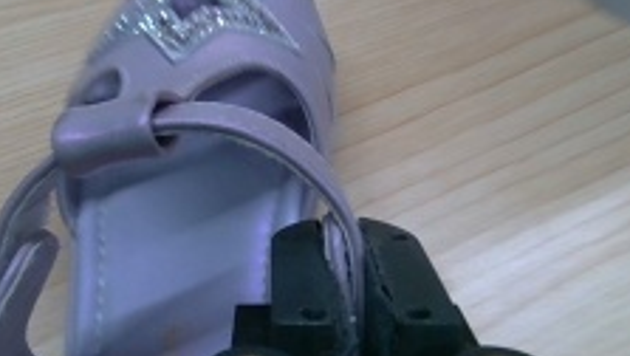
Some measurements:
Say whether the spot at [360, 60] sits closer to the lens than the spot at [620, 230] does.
No.

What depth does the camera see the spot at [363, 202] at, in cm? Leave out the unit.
17.3

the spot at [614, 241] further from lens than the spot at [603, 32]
No.

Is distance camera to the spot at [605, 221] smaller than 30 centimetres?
Yes.

